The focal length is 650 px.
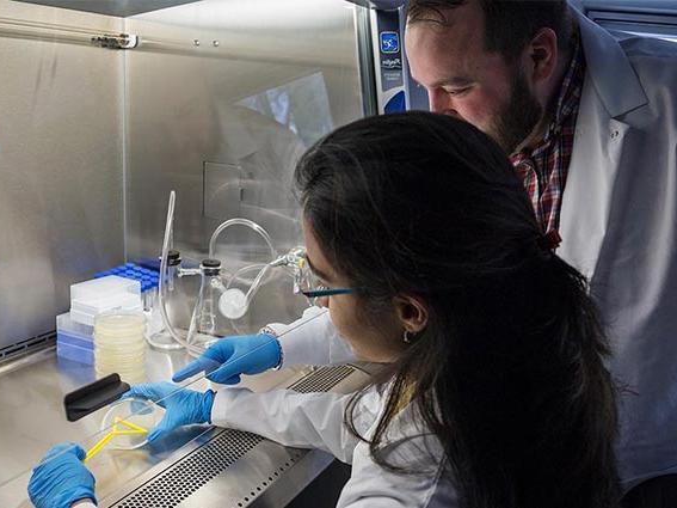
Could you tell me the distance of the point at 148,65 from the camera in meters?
1.78

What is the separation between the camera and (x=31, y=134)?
5.18 ft

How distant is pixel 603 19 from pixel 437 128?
166cm

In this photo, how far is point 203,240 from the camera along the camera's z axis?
6.05ft

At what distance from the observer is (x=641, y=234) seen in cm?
128

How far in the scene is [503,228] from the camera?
86cm

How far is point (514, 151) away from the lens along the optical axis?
4.74 feet

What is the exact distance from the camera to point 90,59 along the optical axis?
1709 millimetres

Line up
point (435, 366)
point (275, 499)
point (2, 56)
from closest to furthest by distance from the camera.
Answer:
point (435, 366) < point (275, 499) < point (2, 56)

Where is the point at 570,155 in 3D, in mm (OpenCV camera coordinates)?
(494, -209, 1388)

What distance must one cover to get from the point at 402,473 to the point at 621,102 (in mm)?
845

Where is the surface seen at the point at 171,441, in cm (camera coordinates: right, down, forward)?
(-33, 37, 127)

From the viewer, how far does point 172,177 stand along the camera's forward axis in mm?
1822

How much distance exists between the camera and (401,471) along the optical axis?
0.91 m

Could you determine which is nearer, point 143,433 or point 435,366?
point 435,366

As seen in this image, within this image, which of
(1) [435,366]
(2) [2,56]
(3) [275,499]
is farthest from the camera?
(2) [2,56]

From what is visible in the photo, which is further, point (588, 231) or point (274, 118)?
point (274, 118)

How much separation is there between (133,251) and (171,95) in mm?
471

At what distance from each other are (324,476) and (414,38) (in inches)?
36.6

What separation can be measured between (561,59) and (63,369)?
1327 mm

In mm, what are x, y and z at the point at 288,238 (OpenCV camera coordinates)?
(-142, -44, 1817)

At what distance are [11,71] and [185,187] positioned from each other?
20.5 inches

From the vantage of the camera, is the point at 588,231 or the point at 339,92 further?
the point at 339,92
